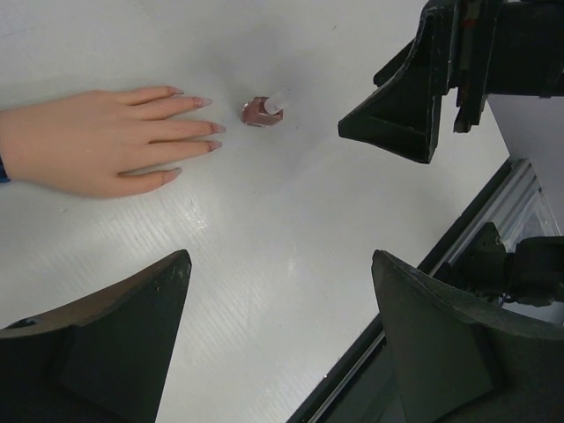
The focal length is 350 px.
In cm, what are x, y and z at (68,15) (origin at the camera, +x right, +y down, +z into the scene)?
(-18.8, -17.5, 29.8)

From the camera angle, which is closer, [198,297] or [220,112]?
[198,297]

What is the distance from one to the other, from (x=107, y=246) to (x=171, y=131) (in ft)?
0.379

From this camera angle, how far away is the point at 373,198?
467 mm

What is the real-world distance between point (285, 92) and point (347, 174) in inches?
5.08

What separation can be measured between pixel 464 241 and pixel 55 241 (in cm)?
55.9

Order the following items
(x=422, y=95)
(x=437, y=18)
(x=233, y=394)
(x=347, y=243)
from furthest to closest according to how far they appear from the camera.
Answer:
1. (x=347, y=243)
2. (x=233, y=394)
3. (x=422, y=95)
4. (x=437, y=18)

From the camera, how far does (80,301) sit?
9.0 cm

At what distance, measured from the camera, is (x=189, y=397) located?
0.326 metres

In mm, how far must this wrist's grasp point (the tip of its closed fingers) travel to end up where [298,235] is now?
253

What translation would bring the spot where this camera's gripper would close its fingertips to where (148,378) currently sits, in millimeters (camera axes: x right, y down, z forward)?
(-39, 32, -45)

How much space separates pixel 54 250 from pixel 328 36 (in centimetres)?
39.7

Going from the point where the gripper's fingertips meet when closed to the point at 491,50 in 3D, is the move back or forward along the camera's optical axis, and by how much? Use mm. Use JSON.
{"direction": "forward", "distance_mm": 58}

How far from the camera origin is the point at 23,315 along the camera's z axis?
0.267 m

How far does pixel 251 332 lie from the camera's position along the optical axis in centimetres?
36.4

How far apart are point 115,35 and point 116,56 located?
0.020 meters

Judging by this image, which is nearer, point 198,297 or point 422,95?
point 422,95

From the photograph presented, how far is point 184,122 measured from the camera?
31.9 cm

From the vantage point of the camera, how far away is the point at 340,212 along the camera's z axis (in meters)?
0.437

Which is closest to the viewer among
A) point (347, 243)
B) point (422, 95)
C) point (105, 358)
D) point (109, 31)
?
point (105, 358)

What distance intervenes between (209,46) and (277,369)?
0.355 meters

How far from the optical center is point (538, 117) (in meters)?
0.641

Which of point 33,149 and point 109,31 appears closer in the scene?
point 33,149

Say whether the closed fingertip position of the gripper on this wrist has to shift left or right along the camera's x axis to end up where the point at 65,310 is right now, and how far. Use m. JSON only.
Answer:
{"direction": "left", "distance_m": 0.052}

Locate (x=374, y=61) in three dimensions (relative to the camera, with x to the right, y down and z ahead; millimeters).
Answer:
(128, -221, 489)

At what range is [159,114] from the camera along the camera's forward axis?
30.7 centimetres

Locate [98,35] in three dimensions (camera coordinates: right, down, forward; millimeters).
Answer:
(-168, -164, 309)
